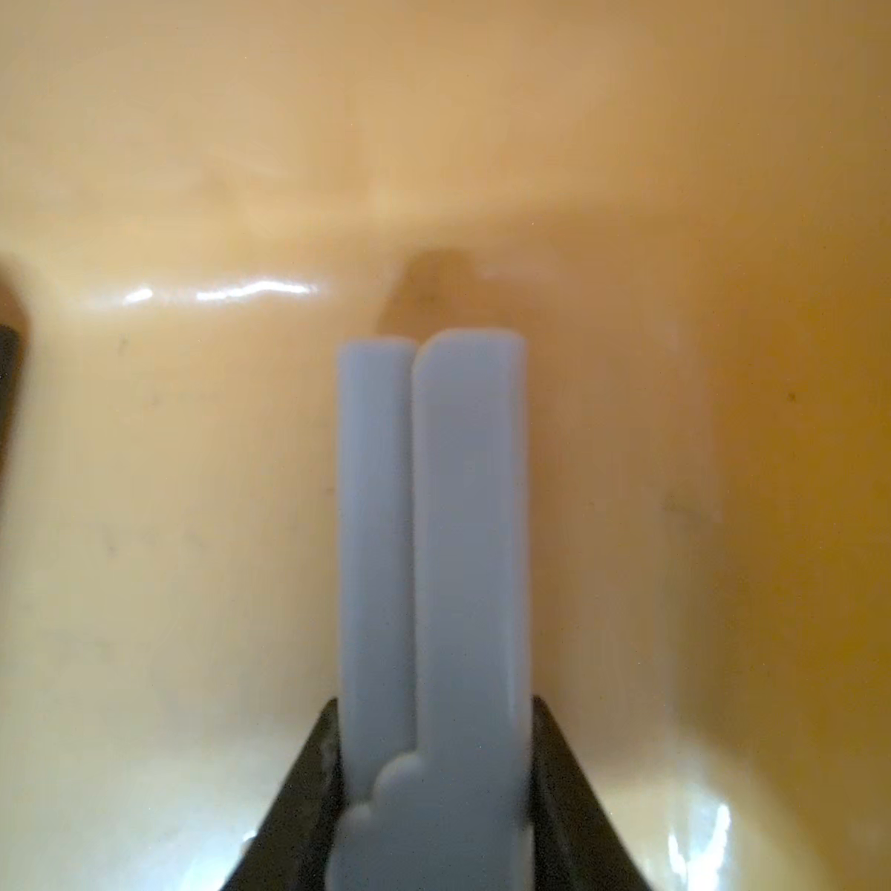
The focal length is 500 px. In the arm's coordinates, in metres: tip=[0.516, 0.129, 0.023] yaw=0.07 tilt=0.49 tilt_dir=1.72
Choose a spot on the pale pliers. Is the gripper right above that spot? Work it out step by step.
Pale pliers: at (437, 503)
Going straight down, the gripper lands at: (439, 725)
Gap right in the image ≈ 0.001 m
Gap up in the image ≈ 0.041 m
Image right, in the arm's axes = (cos(yaw), sin(yaw)) = (cos(0.07), sin(0.07)) = (0.998, 0.070)
Image up, in the arm's axes = (-sin(yaw), cos(yaw)) = (-0.070, 0.998)
Move = gap right · image right + gap up · image up = 0.001 · (0.998, 0.070) + 0.041 · (-0.070, 0.998) = (-0.002, 0.041) m
Goal = tip + move = (0.516, 0.129) + (-0.002, 0.041) = (0.514, 0.170) m
Distance to move = √((-0.002)² + 0.041²) = 0.041 m
Lined up (within 0.02 m)? 0.041 ≥ 0.02, so no
